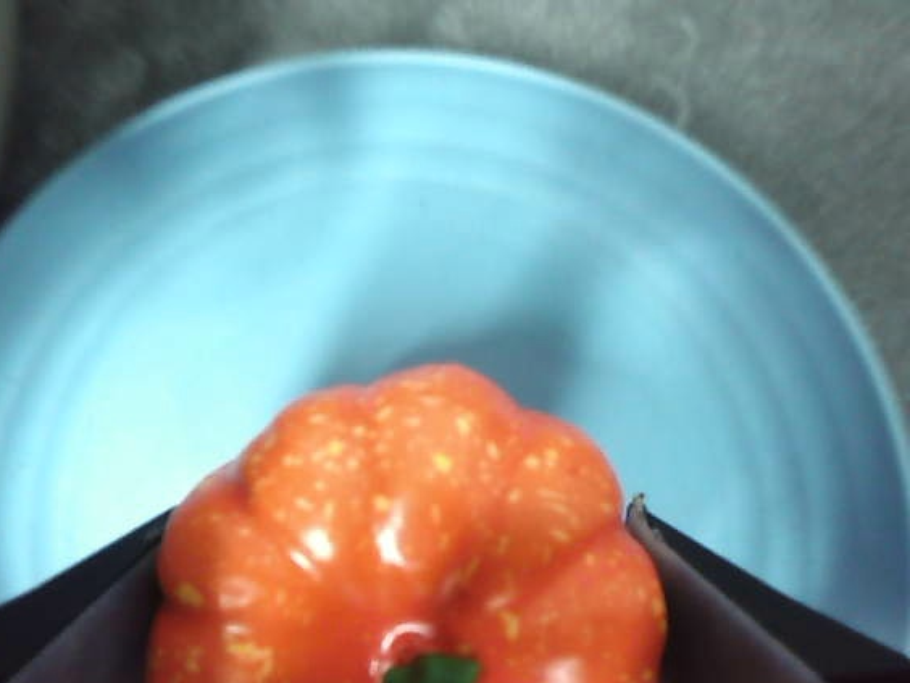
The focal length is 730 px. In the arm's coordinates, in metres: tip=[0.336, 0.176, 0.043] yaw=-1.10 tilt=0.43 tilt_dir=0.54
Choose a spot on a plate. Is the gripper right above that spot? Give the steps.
Plate: pixel (349, 217)
Going straight down, the gripper lands at: (405, 526)
Offset right in the picture ~ -0.015 m
Offset up in the picture ~ 0.065 m
Picture right, in the arm's axes = (cos(yaw), sin(yaw)) = (cos(-1.10), sin(-1.10)) = (0.454, -0.891)
Picture up, in the arm's axes = (-sin(yaw), cos(yaw)) = (0.891, 0.454)
Move = offset right * picture right + offset up * picture up = -0.015 * (0.454, -0.891) + 0.065 * (0.891, 0.454) = (0.051, 0.043) m
Goal = tip + move = (0.336, 0.176) + (0.051, 0.043) = (0.387, 0.219) m
Length of the move = sqrt(0.051**2 + 0.043**2) = 0.067 m
Lined up (within 0.02 m)? 0.067 >= 0.02, so no
